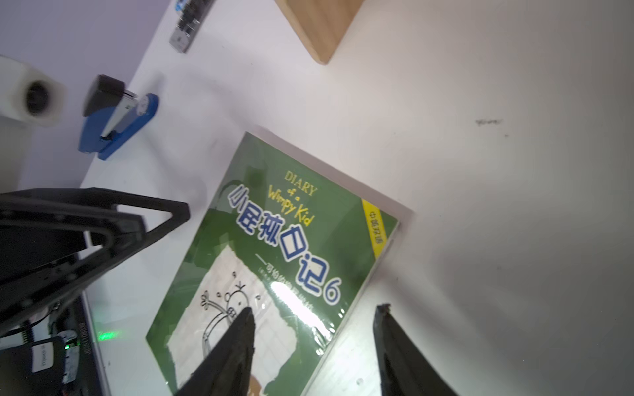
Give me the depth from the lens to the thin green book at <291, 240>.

163mm

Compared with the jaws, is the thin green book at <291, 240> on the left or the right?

left

